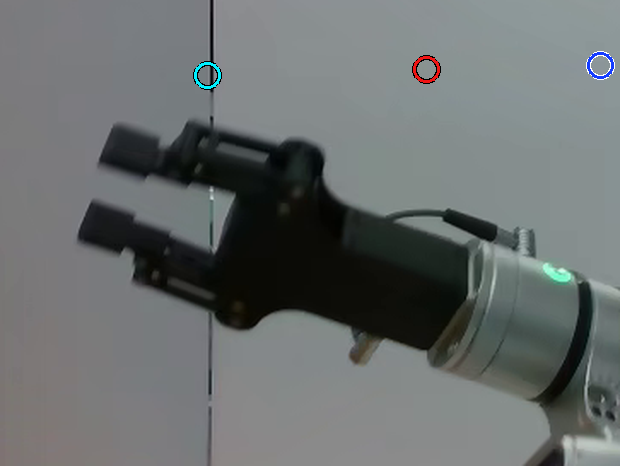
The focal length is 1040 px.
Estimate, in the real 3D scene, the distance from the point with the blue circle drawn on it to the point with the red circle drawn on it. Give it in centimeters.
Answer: 13.9 centimeters
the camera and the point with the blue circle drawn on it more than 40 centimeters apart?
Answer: yes
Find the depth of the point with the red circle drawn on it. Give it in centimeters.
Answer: 84.3 centimeters
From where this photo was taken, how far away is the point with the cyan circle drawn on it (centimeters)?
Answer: 90.9 centimeters
